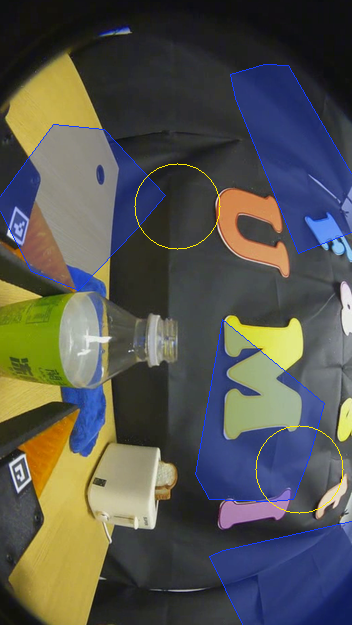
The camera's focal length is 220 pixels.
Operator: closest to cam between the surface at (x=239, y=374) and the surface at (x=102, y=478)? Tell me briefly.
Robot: The surface at (x=102, y=478), by the look of it.
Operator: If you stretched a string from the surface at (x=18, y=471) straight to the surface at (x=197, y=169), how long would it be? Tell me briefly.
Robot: Approximately 73.1 cm.
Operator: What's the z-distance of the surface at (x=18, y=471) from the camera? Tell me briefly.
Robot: About 4.5 cm from the camera.
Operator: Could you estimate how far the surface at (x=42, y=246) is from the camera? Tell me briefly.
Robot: Approximately 9.6 cm.
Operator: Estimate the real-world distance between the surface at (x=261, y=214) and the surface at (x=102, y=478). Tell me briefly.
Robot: About 82.3 cm, straight-line.
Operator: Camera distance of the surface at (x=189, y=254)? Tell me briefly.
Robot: The depth is 51.3 cm.
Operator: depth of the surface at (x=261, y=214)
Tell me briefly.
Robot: Close to 56.0 cm.
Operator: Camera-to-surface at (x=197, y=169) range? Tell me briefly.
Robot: The surface at (x=197, y=169) sits about 54.9 cm away.
